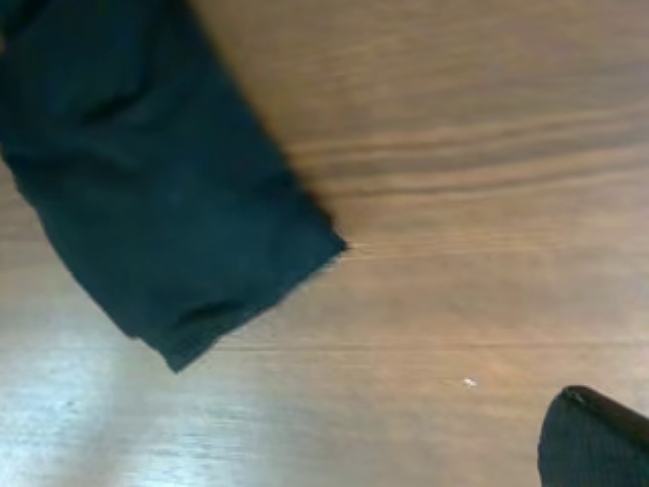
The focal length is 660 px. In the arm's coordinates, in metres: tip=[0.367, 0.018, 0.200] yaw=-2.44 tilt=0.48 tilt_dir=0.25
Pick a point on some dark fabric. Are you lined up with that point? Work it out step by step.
Dark fabric: pixel (187, 226)
Where the gripper would land: (450, 164)
Error right in the picture ≈ -0.124 m
Error up in the picture ≈ -0.042 m
Picture right, in the arm's axes = (cos(yaw), sin(yaw)) = (cos(-2.44), sin(-2.44)) = (-0.764, -0.645)
Picture up, in the arm's axes = (-sin(yaw), cos(yaw)) = (0.645, -0.764)
Move = error right × picture right + error up × picture up = -0.124 × (-0.764, -0.645) + (-0.042) × (0.645, -0.764) = (0.068, 0.112) m
Target = tip + move = (0.367, 0.018) + (0.068, 0.112) = (0.435, 0.130) m
Distance to move = √(0.068² + 0.112²) = 0.131 m
Lined up (within 0.02 m)? 0.131 ≥ 0.02, so no
